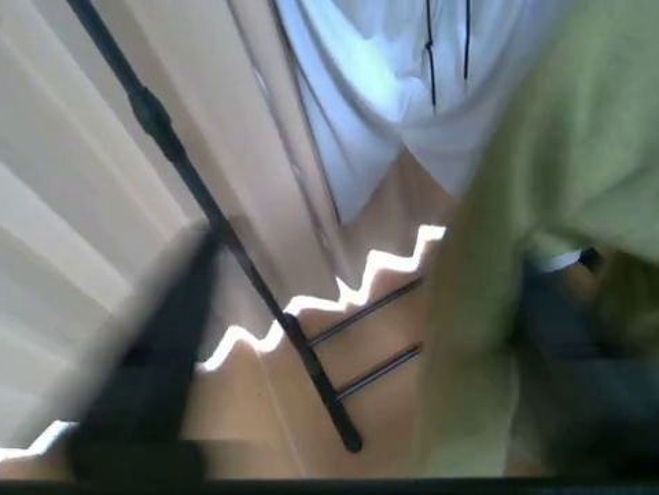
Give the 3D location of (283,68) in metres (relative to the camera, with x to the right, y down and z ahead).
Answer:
(-0.075, -0.287, 0.717)

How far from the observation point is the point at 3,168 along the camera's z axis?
0.64 meters

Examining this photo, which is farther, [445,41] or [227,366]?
[227,366]

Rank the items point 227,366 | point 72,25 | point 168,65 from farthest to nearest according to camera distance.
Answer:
point 227,366 → point 168,65 → point 72,25

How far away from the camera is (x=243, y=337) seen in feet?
4.15

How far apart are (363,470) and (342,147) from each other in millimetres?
707

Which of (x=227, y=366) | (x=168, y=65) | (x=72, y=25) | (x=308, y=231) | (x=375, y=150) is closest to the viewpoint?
(x=72, y=25)

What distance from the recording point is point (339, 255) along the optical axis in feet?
3.71

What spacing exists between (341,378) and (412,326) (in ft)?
0.75

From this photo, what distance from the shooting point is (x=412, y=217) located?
1.16 m

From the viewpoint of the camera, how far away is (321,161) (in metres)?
0.90

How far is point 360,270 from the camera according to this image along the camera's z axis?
48.96 inches

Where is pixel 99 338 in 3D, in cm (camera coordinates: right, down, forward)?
(-53.3, 21.0, 102.3)

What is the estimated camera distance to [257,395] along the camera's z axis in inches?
46.42

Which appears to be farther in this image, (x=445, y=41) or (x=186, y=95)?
(x=186, y=95)

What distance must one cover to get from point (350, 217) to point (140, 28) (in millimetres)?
582

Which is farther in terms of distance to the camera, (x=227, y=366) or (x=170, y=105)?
(x=227, y=366)

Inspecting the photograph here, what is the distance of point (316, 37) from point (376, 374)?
31.28 inches

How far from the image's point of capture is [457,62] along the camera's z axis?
2.008 feet

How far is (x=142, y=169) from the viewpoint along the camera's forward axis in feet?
2.48

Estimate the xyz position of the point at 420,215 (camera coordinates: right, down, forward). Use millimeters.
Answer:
(228, -84, 1157)

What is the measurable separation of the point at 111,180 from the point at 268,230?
35.2cm

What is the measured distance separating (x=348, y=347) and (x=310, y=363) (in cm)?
12.7
